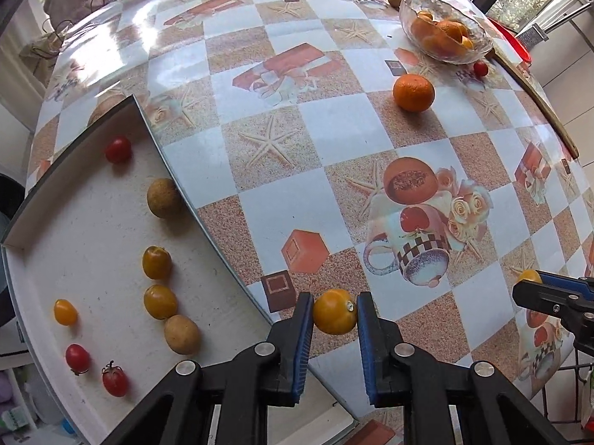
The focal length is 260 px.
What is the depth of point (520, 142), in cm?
25.8
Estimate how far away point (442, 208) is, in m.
0.209
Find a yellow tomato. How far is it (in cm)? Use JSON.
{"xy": [334, 310], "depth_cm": 10.9}
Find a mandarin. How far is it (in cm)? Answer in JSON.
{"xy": [413, 93], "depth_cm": 19.6}
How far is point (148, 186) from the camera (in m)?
0.160
